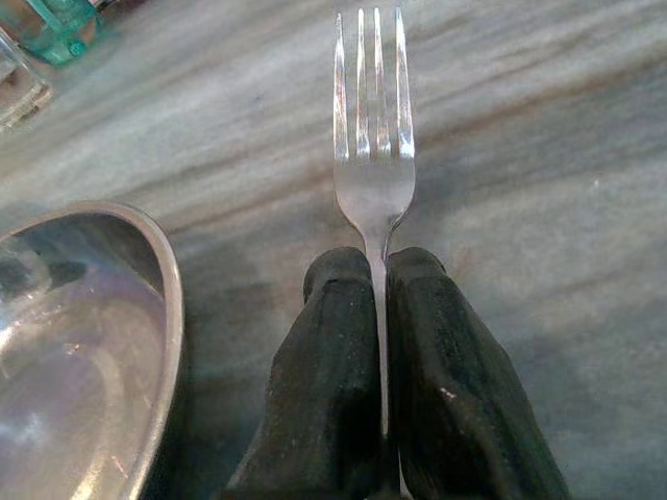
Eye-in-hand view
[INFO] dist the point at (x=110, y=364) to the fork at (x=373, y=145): 11.5 centimeters
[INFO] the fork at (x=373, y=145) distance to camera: 13.4 centimeters
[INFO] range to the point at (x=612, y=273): 10.0 centimeters
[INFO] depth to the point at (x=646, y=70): 13.2 centimeters
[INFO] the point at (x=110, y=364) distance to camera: 14.4 centimeters
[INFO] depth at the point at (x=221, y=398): 12.1 centimeters
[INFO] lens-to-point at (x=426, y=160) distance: 14.4 centimeters
